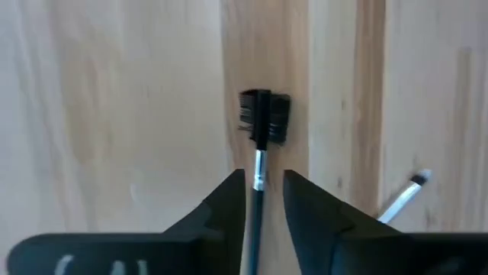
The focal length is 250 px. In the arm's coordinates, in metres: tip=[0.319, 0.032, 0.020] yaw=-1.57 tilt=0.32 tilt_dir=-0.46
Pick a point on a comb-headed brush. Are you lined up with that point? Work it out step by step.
Comb-headed brush: at (260, 145)
Going straight down, the gripper lands at: (260, 175)
Error right in the picture ≈ -0.001 m
Error up in the picture ≈ 0.016 m
Picture right, in the arm's axes = (cos(yaw), sin(yaw)) = (cos(-1.57), sin(-1.57)) = (0.001, -1.000)
Picture up, in the arm's axes = (-sin(yaw), cos(yaw)) = (1.000, 0.001)
Move = error right × picture right + error up × picture up = -0.001 × (0.001, -1.000) + 0.016 × (1.000, 0.001) = (0.016, 0.001) m
New position = tip + move = (0.319, 0.032) + (0.016, 0.001) = (0.335, 0.033) m
Length of the move = √(0.016² + 0.001²) = 0.016 m
Lined up (within 0.02 m)? 0.016 < 0.02, so yes
